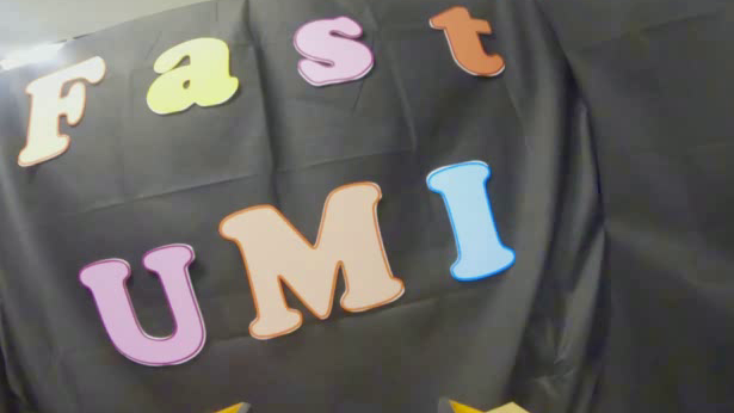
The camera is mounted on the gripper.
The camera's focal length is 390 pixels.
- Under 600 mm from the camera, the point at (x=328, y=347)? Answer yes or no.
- No.
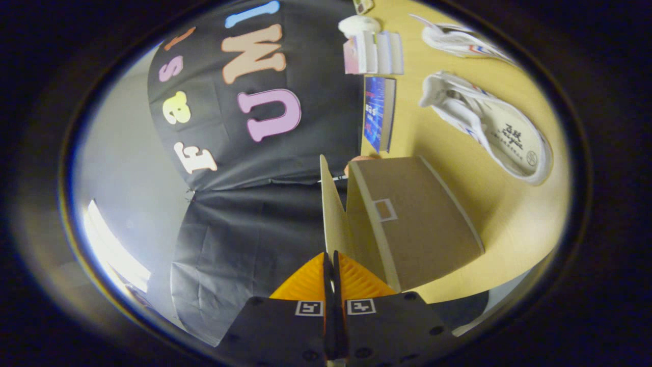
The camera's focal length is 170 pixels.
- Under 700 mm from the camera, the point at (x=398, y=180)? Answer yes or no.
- Yes.
